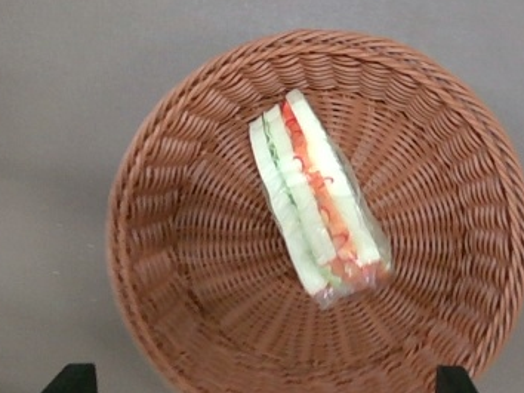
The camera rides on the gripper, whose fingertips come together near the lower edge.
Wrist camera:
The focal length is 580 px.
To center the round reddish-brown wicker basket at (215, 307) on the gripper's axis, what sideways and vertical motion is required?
Move 6.2 cm to the left and 8.4 cm down.

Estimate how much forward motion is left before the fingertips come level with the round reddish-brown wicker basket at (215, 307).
Approx. 27.0 cm.

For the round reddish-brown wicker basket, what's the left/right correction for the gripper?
About 6.2 cm to the left.

